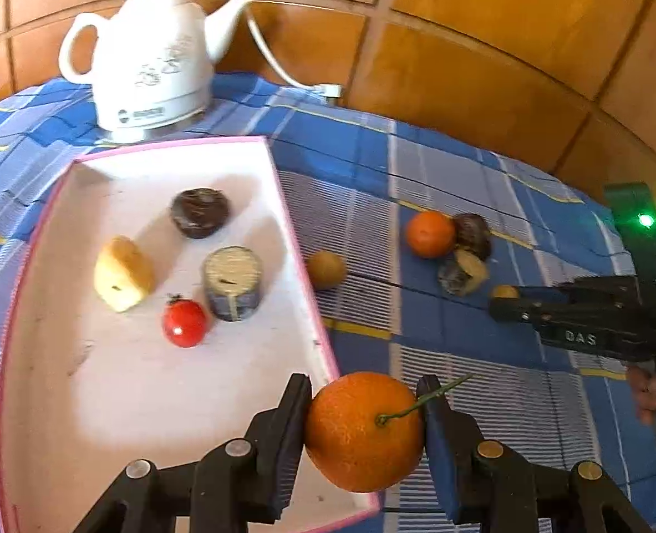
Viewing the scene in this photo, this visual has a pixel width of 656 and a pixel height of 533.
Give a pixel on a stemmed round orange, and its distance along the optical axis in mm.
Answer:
(365, 433), 89 mm

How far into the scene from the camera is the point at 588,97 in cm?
39.3

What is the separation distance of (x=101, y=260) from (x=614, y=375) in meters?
0.426

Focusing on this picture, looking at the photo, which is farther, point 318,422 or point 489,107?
point 489,107

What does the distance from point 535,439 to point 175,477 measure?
0.722 feet

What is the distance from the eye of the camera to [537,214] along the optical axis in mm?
387

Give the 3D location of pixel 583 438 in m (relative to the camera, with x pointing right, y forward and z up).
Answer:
(0.192, 0.180, -0.129)

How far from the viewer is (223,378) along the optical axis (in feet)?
0.562

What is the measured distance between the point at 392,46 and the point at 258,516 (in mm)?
527

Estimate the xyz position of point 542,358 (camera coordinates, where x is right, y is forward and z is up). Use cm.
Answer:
(17.2, 22.9, -7.2)

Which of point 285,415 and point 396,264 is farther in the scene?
point 396,264

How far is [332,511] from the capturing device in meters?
0.133

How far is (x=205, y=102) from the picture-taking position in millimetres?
363

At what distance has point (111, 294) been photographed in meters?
0.175

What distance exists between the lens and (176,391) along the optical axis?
16.1cm

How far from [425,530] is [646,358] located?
159 millimetres

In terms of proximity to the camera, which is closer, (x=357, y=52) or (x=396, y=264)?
(x=396, y=264)

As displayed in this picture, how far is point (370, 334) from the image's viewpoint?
0.214 m

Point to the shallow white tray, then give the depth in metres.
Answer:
[87,378], 0.151 metres

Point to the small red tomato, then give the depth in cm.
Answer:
[185, 323], 16.6 cm
